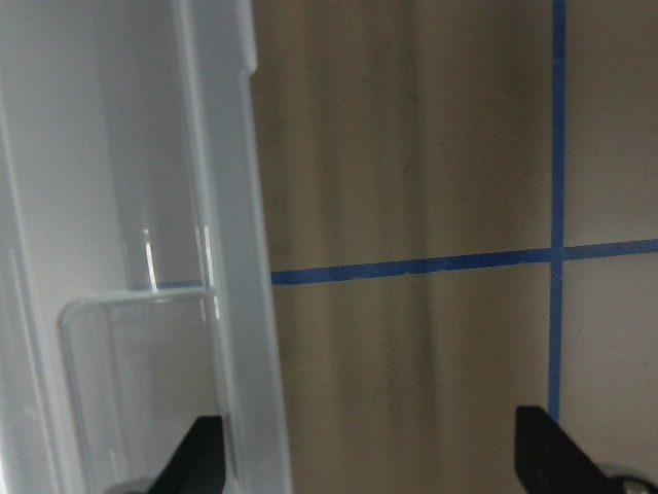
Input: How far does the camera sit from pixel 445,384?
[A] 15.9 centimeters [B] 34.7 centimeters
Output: [B] 34.7 centimeters
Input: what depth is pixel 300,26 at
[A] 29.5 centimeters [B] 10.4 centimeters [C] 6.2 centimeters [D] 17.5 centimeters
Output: [A] 29.5 centimeters
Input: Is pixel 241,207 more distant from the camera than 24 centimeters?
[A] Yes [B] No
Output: [A] Yes
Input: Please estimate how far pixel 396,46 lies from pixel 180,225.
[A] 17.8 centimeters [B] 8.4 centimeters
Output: [A] 17.8 centimeters
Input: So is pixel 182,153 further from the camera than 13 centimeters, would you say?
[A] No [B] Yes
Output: [B] Yes
